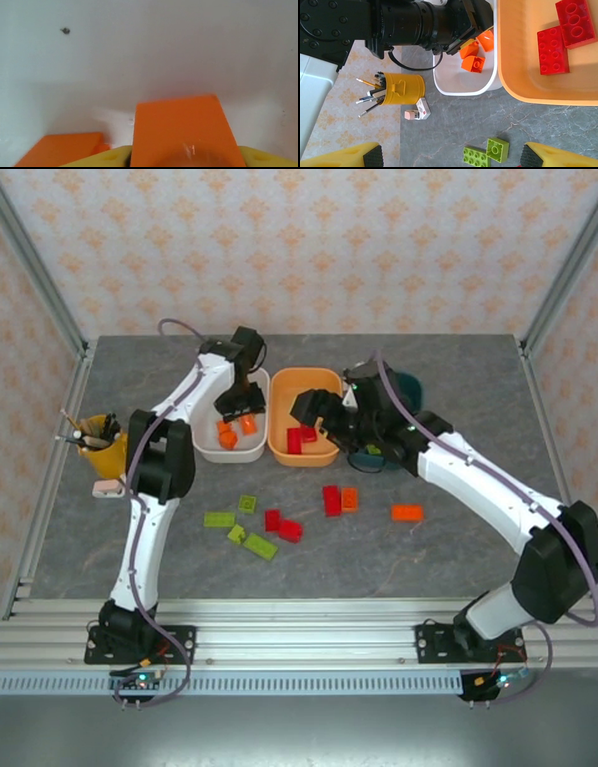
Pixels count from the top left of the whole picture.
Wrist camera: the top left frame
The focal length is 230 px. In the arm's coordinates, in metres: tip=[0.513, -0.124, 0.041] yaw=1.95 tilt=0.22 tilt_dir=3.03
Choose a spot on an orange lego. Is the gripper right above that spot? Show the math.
Orange lego: at (176, 130)
Going straight down, the gripper lands at: (184, 156)
Error right in the image ≈ -0.003 m
Error up in the image ≈ 0.016 m
Image right, in the arm's axes = (cos(yaw), sin(yaw)) = (cos(1.95), sin(1.95)) = (-0.370, 0.929)
Image up, in the arm's axes = (-sin(yaw), cos(yaw)) = (-0.929, -0.370)
Move = error right · image right + error up · image up = -0.003 · (-0.370, 0.929) + 0.016 · (-0.929, -0.370) = (-0.014, -0.009) m
Goal = tip + move = (0.513, -0.124) + (-0.014, -0.009) = (0.499, -0.133) m
Distance to move = √((-0.014)² + (-0.009)²) = 0.017 m
Lined up (within 0.02 m)? 0.017 < 0.02, so yes
